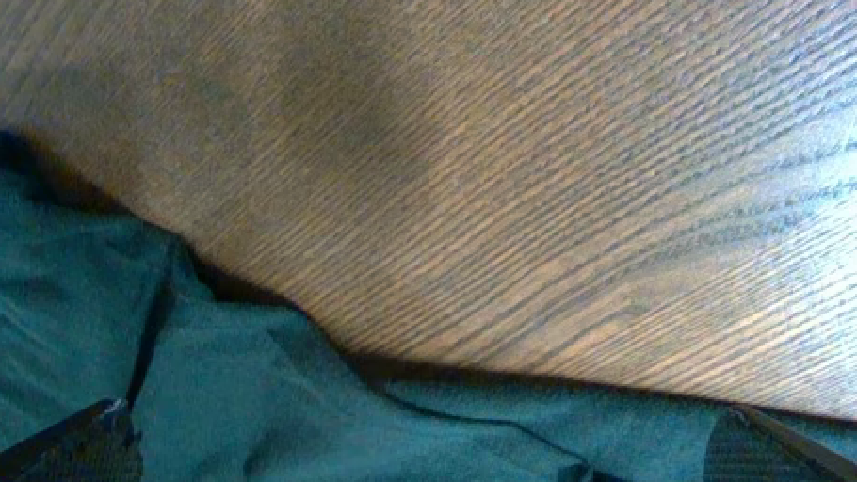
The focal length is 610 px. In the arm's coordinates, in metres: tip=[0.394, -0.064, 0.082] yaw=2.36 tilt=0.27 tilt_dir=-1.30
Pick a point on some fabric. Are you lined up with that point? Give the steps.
Fabric: pixel (2, 294)
Going straight down, the gripper lands at: (496, 241)
Gap right in the picture ≈ -0.180 m
Gap up in the picture ≈ -0.035 m
Picture right, in the arm's axes = (cos(yaw), sin(yaw)) = (cos(2.36), sin(2.36)) = (-0.710, 0.704)
Picture up, in the arm's axes = (-sin(yaw), cos(yaw)) = (-0.704, -0.710)
Move = gap right · picture right + gap up · picture up = -0.180 · (-0.710, 0.704) + (-0.035) · (-0.704, -0.710) = (0.152, -0.102) m
New position = tip + move = (0.394, -0.064) + (0.152, -0.102) = (0.546, -0.166) m
Length of the move = √(0.152² + (-0.102)²) = 0.183 m
Lined up (within 0.02 m)? 0.183 ≥ 0.02, so no
